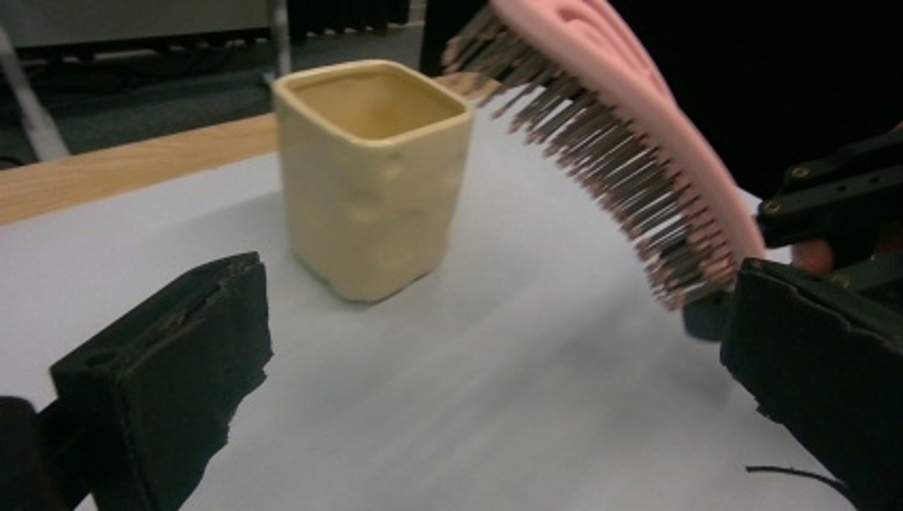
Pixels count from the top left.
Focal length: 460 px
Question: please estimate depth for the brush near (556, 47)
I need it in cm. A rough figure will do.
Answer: 10

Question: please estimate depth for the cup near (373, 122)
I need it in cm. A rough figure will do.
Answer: 29

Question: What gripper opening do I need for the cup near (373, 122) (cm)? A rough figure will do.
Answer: 10

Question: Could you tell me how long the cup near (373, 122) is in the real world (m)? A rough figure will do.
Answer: 0.14

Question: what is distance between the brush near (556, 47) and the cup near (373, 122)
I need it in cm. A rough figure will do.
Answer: 20

